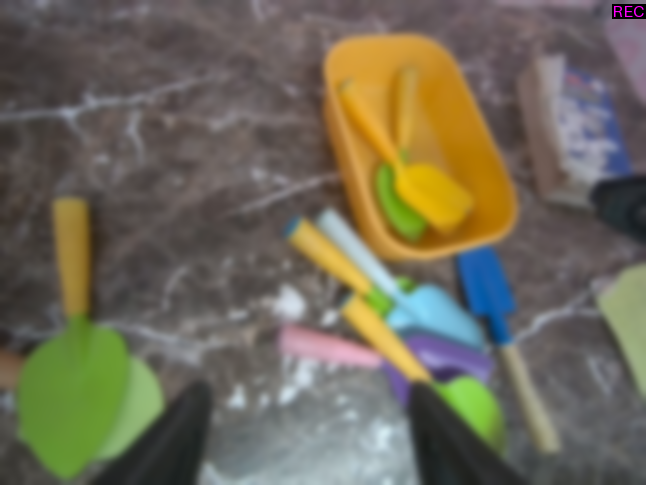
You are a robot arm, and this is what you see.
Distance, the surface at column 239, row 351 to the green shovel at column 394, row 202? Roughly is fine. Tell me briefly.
About 22 cm, straight-line.

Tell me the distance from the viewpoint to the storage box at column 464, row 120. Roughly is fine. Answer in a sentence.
I'd estimate 32 cm.

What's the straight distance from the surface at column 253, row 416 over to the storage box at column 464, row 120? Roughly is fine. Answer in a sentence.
It comes to 37 cm.

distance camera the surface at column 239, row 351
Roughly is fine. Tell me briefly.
Roughly 26 cm from the viewpoint.

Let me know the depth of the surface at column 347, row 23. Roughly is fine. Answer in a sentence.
I'd say 41 cm.

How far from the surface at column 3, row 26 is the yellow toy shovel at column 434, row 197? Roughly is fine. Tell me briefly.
About 54 cm, straight-line.

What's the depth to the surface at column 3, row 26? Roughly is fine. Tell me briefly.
30 cm from the camera.

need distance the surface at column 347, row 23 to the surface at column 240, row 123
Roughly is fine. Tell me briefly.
Roughly 23 cm in a straight line.

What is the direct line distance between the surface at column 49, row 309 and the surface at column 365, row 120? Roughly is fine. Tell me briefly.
Best guess: 36 cm.

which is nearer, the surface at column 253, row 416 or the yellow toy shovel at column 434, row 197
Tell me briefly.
The surface at column 253, row 416, I think.

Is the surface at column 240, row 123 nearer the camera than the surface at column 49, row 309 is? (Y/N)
N

